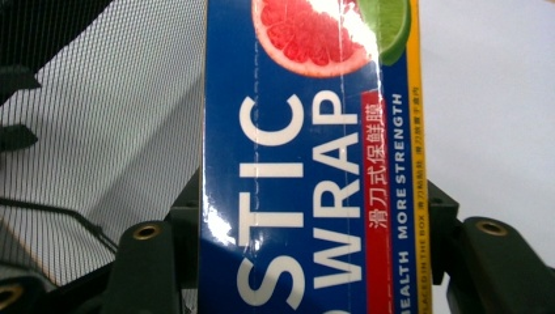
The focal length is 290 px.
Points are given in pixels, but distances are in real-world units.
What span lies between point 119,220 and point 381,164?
0.287 m

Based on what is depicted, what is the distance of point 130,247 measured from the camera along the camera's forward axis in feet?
0.201

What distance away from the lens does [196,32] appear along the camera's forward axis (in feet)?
1.141

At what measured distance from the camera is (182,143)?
29.8 cm

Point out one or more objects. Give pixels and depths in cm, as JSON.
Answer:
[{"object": "box", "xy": [308, 131], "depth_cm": 6.4}]

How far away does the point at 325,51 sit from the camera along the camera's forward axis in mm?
66

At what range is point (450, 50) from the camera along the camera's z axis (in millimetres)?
286

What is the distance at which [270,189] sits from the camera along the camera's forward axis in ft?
0.205

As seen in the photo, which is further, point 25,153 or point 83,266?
point 25,153

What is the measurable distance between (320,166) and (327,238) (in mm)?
16

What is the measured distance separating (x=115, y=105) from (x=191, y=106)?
0.094 m

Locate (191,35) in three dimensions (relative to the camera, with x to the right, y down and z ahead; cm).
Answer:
(-10.4, -14.8, 34.7)

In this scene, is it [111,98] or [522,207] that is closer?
[522,207]

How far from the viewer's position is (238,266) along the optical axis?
0.202 ft

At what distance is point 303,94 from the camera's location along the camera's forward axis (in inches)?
2.56

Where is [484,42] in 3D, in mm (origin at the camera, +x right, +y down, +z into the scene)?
(209, -115, 284)

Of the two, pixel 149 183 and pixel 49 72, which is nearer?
pixel 149 183

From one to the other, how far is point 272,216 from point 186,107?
0.913 ft
